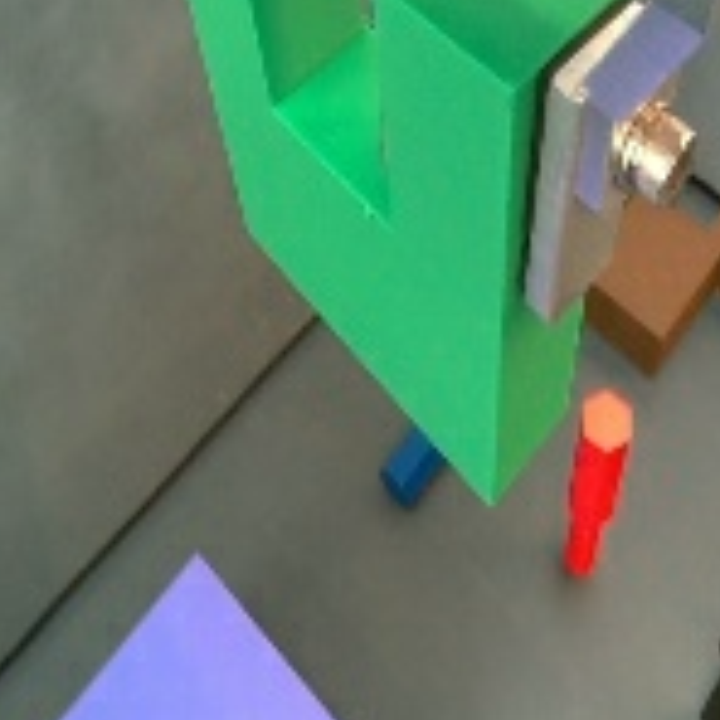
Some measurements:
what is distance of the spot at pixel (615, 216) to the camera
No need to be exact.
=> Estimated at 139 mm.
the depth at the spot at pixel (698, 454)? No need to be exact.
=> I'd say 406 mm.
Depth of the spot at pixel (542, 46) from the viewer? No need to be exact.
=> 118 mm or so.
What's the distance to the spot at pixel (318, 284) from the camera position? No need to be exact.
=> 217 mm from the camera.
